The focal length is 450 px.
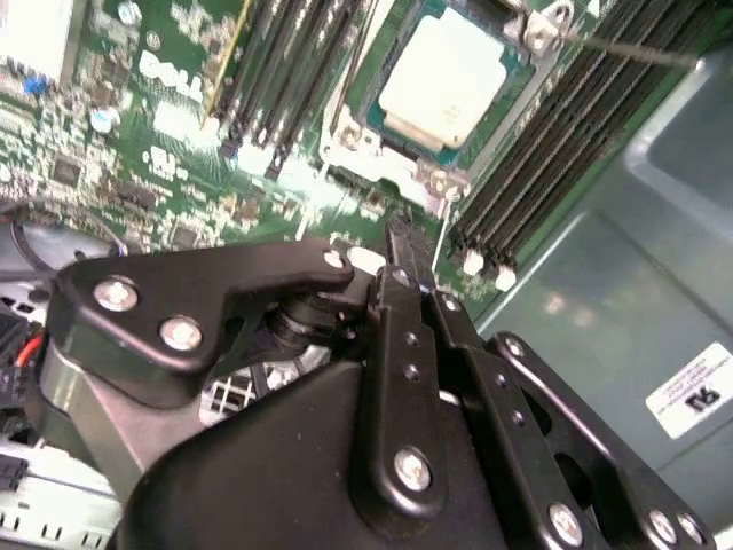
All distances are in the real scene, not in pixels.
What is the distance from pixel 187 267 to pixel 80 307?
22 mm

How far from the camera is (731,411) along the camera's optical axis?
0.129m

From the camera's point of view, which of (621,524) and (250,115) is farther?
(250,115)

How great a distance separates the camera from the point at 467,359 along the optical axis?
0.099 m

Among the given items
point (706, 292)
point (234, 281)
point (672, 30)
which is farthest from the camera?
point (672, 30)

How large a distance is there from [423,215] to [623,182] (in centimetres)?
9.2

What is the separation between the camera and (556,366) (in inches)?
7.77

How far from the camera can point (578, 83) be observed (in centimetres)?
19.2

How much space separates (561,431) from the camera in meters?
0.103

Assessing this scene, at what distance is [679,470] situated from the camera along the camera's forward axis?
5.31 inches

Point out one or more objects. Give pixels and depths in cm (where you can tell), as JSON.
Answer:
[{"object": "thin wire lever", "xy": [636, 48]}, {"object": "cpu", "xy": [449, 78], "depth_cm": 18.3}]

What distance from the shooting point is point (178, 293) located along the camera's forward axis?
0.076 m

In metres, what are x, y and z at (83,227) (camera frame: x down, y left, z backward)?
(-0.022, 0.140, -0.223)

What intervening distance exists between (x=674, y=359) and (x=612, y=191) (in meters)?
0.088

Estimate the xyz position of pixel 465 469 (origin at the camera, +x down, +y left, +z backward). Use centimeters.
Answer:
(3.4, -1.7, -7.7)

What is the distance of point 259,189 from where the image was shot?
0.215 m

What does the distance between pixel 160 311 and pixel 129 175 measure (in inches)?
6.56

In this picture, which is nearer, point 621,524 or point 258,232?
point 621,524
